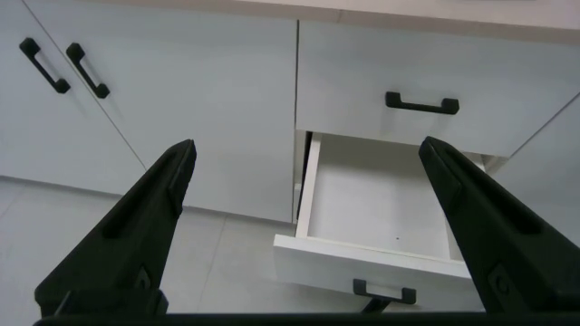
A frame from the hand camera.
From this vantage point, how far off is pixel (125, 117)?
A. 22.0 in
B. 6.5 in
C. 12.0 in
A.

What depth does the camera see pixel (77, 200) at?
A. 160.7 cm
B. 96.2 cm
B.

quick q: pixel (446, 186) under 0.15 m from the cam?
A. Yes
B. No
A.

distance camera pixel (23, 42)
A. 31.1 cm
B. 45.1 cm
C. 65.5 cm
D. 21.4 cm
B.

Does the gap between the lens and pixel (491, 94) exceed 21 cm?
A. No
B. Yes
B.

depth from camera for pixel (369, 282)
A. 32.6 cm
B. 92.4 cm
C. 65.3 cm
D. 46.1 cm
D.

